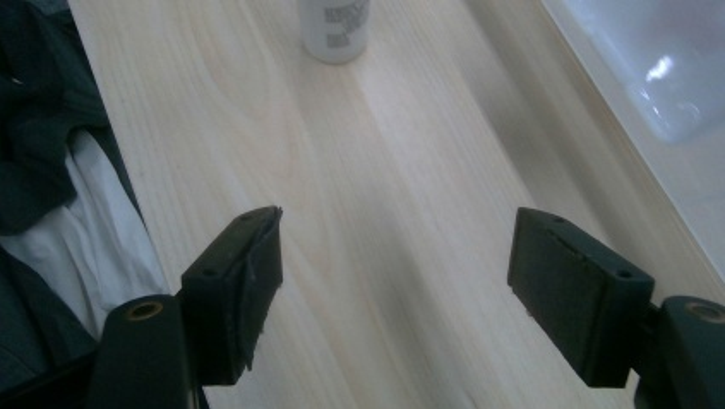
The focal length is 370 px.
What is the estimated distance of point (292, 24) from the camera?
0.181 m

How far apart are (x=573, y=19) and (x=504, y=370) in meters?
0.134

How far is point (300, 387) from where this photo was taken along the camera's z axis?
0.485 ft

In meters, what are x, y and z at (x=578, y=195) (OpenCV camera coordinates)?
(0.097, -0.004, 0.168)

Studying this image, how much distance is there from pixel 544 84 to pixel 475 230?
80 millimetres

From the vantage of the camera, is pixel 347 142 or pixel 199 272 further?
pixel 347 142

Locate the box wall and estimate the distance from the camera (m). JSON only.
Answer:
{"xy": [648, 77], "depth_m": 0.118}

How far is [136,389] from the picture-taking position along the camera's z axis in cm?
4.9

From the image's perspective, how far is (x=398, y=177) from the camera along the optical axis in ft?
0.547

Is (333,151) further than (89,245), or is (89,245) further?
(89,245)

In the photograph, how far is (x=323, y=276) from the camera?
0.515 feet

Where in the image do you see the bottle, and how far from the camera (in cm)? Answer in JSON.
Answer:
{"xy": [335, 29], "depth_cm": 16.0}

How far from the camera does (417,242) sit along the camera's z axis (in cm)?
16.1

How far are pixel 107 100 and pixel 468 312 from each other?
0.188 m

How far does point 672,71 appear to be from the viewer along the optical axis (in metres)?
0.115

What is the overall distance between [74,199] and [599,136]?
30.2 cm

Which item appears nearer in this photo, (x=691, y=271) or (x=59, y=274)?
(x=691, y=271)

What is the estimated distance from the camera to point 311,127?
170 mm

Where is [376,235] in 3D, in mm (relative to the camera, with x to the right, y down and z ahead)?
(6, 13, 161)
